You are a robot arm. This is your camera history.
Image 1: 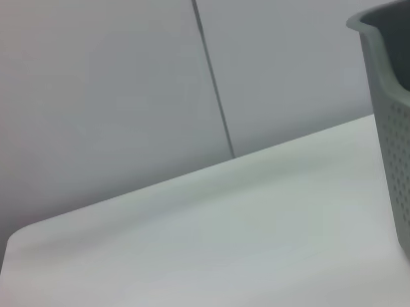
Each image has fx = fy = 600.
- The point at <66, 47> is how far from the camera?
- 74 centimeters
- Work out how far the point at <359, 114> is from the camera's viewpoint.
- 84 centimeters
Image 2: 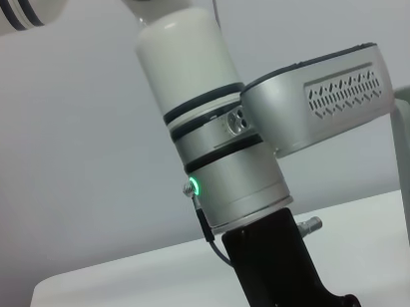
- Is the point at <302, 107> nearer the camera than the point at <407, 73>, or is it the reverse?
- the point at <302, 107>
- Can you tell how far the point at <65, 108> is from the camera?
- 78 centimeters
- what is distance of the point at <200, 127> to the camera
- 40 centimeters
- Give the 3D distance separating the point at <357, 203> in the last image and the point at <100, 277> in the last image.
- 36 centimeters
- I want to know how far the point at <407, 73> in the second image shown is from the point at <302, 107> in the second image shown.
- 54 centimeters
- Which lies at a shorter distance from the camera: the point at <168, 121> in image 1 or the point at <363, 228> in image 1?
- the point at <363, 228> in image 1
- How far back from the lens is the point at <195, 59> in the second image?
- 41 centimeters
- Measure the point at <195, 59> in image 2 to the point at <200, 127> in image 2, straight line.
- 5 centimeters
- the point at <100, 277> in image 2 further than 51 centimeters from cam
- yes
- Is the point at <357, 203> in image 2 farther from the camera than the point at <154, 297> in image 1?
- yes
